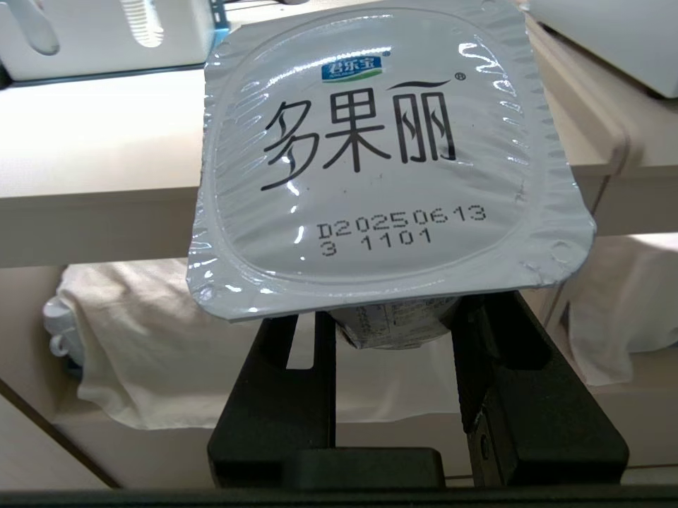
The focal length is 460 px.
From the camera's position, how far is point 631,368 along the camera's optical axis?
81.4cm

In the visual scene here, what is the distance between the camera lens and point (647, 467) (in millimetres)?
1063

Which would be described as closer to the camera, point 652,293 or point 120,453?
point 652,293

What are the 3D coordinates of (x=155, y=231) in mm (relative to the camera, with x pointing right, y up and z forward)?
(-194, 24, 491)

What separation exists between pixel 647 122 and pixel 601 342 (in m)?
0.452

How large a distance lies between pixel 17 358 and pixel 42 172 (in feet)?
1.364

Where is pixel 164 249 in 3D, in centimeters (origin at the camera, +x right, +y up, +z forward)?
(-19.1, 0.5, 51.1)

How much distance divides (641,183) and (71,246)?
608 mm

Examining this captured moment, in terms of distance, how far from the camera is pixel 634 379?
81.2 centimetres

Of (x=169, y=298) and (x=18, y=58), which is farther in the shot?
(x=169, y=298)

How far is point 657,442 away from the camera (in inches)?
37.48

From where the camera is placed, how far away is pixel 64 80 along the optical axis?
659mm

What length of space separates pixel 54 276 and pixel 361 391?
0.591 metres

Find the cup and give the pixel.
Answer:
[385,154]

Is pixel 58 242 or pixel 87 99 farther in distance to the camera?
pixel 87 99

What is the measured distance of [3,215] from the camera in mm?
474

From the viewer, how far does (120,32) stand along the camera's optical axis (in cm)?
62.9

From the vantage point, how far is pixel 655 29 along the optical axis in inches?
20.02
